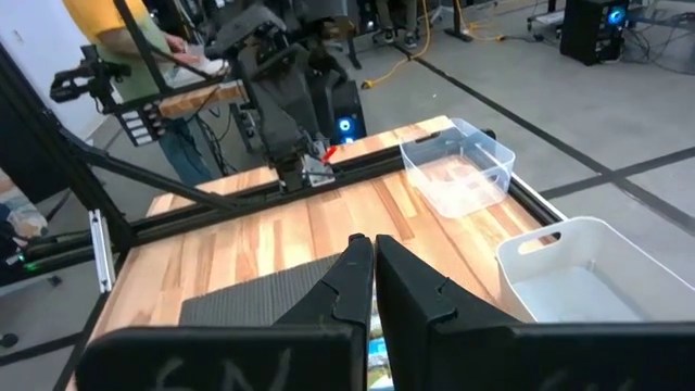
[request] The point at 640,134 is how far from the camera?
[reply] 6.9 feet
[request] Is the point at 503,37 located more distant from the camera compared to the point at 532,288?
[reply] Yes
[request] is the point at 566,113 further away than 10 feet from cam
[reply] No
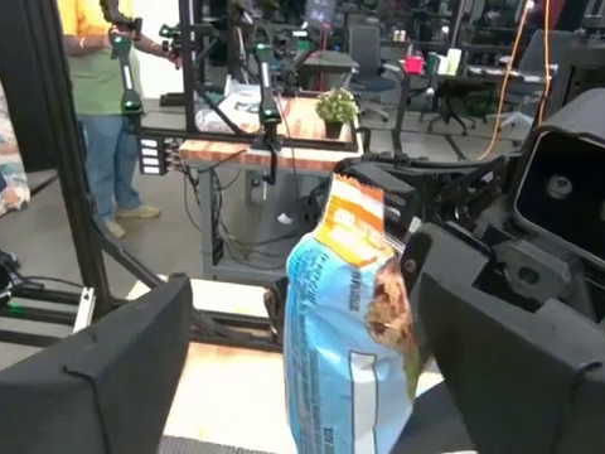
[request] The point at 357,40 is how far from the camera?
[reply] 13.1 feet
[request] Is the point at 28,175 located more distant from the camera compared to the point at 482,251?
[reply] Yes
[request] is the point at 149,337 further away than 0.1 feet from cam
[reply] Yes
